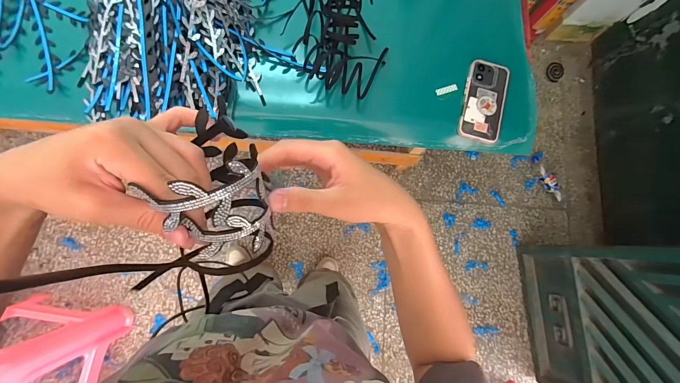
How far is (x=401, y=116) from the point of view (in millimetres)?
635

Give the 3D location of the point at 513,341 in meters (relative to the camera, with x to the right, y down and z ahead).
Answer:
(0.694, 0.601, 1.283)

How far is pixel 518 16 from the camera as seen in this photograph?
0.655m

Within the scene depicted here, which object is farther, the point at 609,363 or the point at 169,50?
the point at 609,363

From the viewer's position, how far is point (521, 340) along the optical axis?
128.5cm

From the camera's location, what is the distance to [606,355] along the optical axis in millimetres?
963

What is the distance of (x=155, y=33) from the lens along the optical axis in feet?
1.857

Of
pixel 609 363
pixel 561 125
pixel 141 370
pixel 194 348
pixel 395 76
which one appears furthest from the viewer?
pixel 561 125

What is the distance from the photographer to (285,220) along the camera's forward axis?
1.306 meters

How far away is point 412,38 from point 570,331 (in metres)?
1.110

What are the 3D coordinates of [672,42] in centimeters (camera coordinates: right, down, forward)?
(119.3, -53.6, 114.9)

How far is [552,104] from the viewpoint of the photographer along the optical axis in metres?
1.473

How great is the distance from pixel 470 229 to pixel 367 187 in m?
1.224

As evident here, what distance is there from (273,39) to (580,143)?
4.675 ft

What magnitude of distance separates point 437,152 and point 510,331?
2.581 feet

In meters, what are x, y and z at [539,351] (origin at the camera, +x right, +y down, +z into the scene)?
(0.781, 0.624, 1.251)

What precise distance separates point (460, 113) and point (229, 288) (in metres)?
0.518

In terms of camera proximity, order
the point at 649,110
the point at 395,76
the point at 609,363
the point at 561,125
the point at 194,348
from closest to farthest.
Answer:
the point at 194,348, the point at 395,76, the point at 609,363, the point at 649,110, the point at 561,125

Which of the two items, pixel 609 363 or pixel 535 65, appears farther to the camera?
pixel 535 65

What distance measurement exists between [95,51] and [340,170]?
1.946 feet

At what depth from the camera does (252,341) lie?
1.010 ft

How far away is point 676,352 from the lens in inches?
31.00
